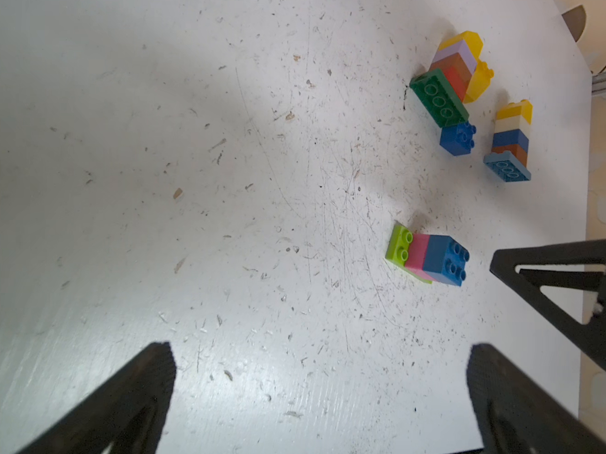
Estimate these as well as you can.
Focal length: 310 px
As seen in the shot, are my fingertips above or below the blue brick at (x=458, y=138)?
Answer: below
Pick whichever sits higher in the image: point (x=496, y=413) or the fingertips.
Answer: the fingertips
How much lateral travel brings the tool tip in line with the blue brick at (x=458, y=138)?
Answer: 5.8 inches right
